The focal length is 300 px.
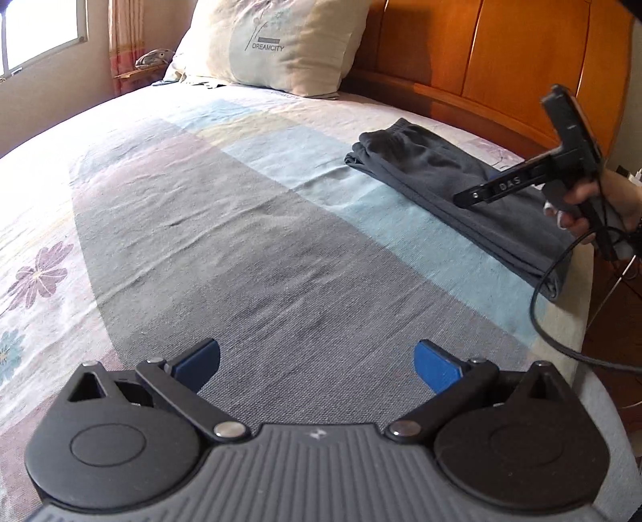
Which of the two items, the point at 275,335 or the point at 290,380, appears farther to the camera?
the point at 275,335

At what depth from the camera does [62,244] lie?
270 mm

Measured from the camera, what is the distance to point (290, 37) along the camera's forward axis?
57.7cm

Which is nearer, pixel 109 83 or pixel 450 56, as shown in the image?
pixel 450 56

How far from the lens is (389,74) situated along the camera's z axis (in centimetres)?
66.0

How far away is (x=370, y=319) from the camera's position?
22.8 centimetres

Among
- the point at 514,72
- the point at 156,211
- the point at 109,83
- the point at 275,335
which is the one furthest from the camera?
the point at 109,83

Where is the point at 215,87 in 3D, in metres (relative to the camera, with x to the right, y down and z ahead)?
(-0.335, -0.599, 0.807)

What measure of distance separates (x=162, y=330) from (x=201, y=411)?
167 millimetres

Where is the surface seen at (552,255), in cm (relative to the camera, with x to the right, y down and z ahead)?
(26.2, -1.7, 25.6)

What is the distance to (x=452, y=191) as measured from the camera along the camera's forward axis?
32.4 cm

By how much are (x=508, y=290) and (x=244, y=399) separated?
0.255 metres

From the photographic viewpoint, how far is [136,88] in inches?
58.16

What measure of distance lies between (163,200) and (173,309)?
0.579 feet

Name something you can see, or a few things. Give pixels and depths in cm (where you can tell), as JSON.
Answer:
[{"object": "patterned bedsheet", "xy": [200, 224], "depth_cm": 29.7}, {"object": "black cable", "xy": [533, 315]}, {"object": "wooden headboard", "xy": [521, 60], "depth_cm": 40.5}, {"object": "cream pillow", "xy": [273, 43], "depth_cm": 60.5}]

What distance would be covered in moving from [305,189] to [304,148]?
4.95 inches

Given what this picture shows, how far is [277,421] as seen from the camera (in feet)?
0.555

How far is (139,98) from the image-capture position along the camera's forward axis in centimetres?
86.3
